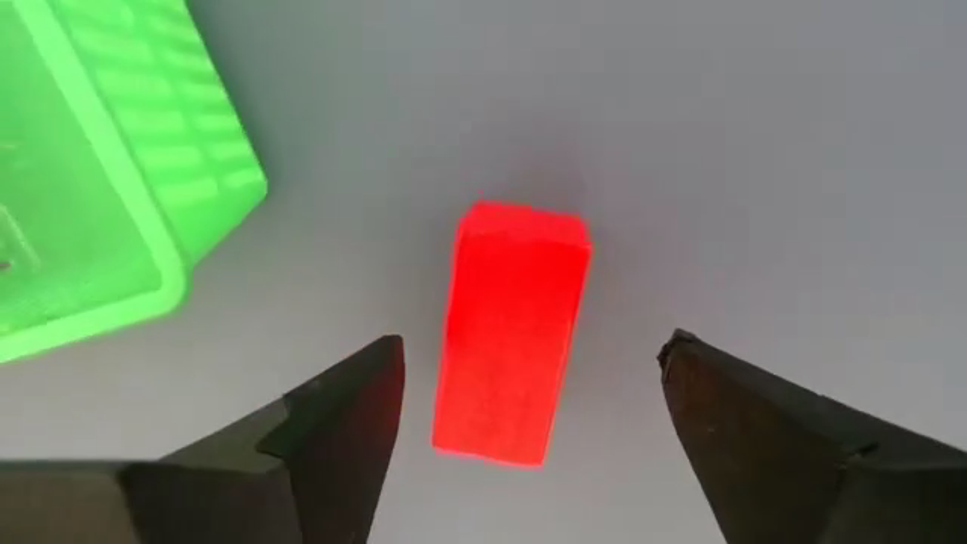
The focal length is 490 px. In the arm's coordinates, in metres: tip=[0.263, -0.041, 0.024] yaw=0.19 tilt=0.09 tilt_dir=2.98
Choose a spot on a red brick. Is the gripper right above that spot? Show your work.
Red brick: at (511, 333)
Going straight down, the gripper lands at: (532, 341)
Gap right in the image ≈ -0.005 m
Gap up in the image ≈ 0.002 m
Image right, in the arm's axes = (cos(yaw), sin(yaw)) = (cos(0.19), sin(0.19)) = (0.982, 0.189)
Image up, in the arm's axes = (-sin(yaw), cos(yaw)) = (-0.189, 0.982)
Move = gap right × image right + gap up × image up = -0.005 × (0.982, 0.189) + 0.002 × (-0.189, 0.982) = (-0.005, 0.001) m
Goal = tip + move = (0.263, -0.041) + (-0.005, 0.001) = (0.258, -0.040) m
Length of the move = √((-0.005)² + 0.001²) = 0.005 m
Lined up (within 0.02 m)? 0.005 < 0.02, so yes
